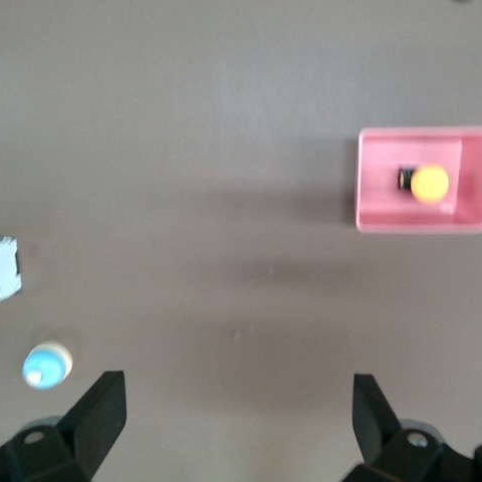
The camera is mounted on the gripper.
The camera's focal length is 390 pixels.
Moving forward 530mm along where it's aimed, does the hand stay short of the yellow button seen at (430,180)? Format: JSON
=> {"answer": false}
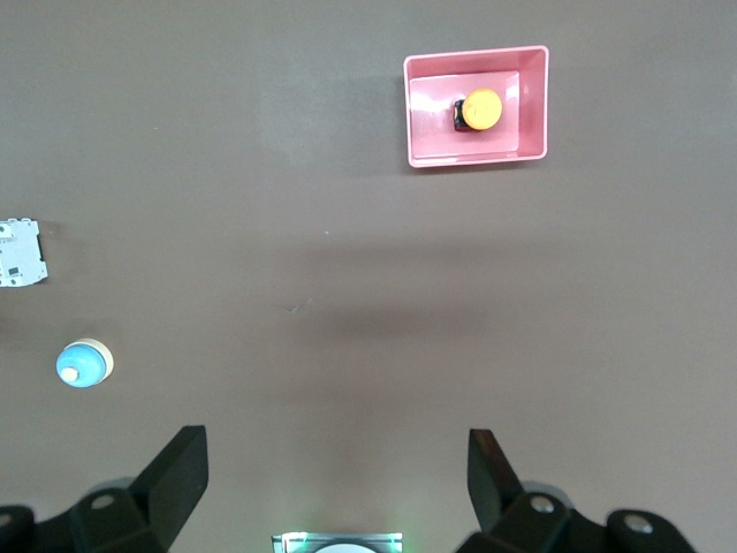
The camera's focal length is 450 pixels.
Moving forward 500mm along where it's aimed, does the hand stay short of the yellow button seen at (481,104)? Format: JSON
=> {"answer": false}
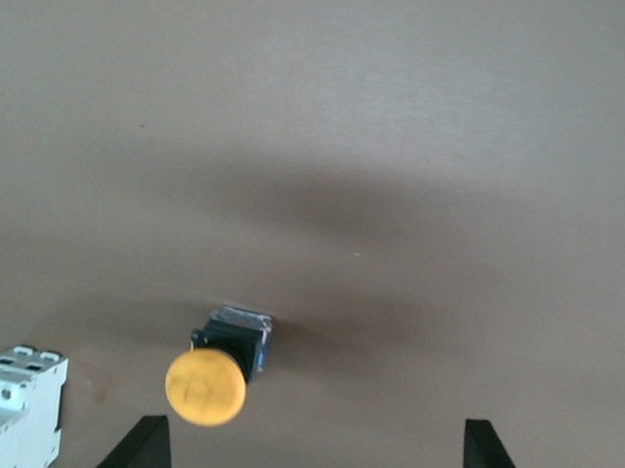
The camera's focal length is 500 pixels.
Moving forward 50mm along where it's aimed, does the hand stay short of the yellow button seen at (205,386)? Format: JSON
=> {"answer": true}
